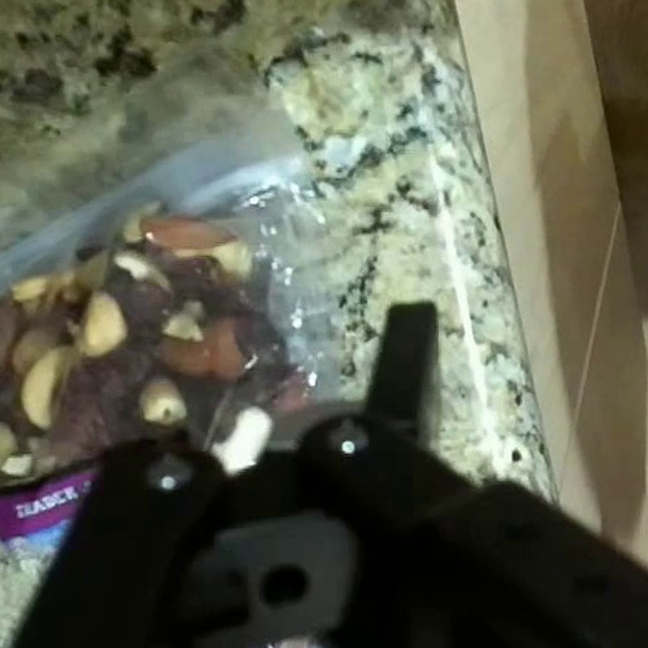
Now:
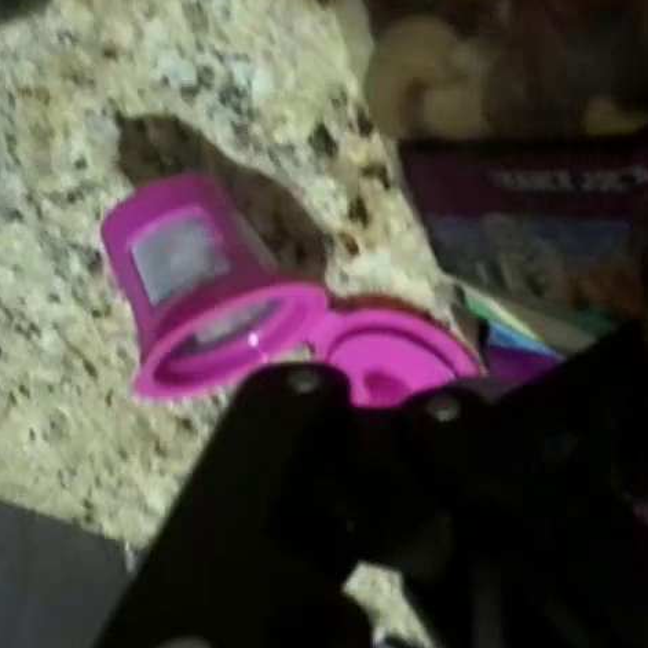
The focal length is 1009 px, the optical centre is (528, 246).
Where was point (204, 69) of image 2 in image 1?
out of view
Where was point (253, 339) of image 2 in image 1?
out of view
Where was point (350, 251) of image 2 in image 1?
out of view
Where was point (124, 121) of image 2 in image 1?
out of view
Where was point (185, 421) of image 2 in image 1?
out of view
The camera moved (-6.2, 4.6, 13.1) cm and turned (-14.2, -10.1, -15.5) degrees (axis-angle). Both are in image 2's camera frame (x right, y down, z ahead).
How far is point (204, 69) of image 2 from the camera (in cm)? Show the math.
Match in image 1: out of view, so can't triangulate
Estimated depth ≈ 27.1 cm
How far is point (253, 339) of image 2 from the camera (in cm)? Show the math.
Match in image 1: out of view, so can't triangulate
Estimated depth ≈ 28.1 cm
